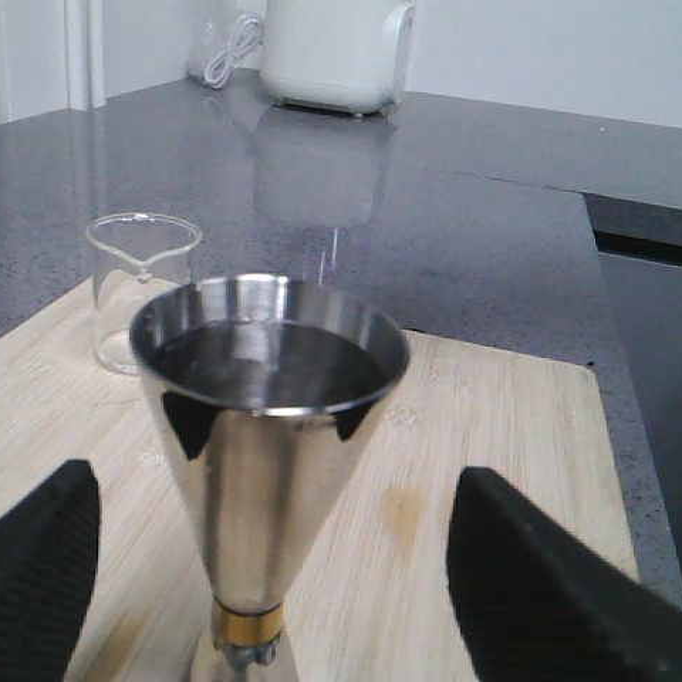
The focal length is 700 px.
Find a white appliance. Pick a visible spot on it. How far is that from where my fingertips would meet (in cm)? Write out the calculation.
Where the fingertips would meet: at (278, 511), depth ≈ 11.6 cm
White appliance: at (334, 53), depth ≈ 97.7 cm
Ahead = object depth - fingertip depth = 97.7 - 11.6 = 86.1 cm
Right of the fingertips ≈ 7.5 cm
Down from the fingertips ≈ -39.3 cm
Straight-line distance = sqrt(ahead^2 + right^2 + down^2) = sqrt(86.1^2 + 7.5^2 + (-39.3)^2) = 94.9 cm
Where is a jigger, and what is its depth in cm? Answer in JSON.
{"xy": [269, 372], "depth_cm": 13.6}
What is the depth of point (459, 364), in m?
0.352
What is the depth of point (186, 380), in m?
0.128
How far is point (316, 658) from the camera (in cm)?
19.4
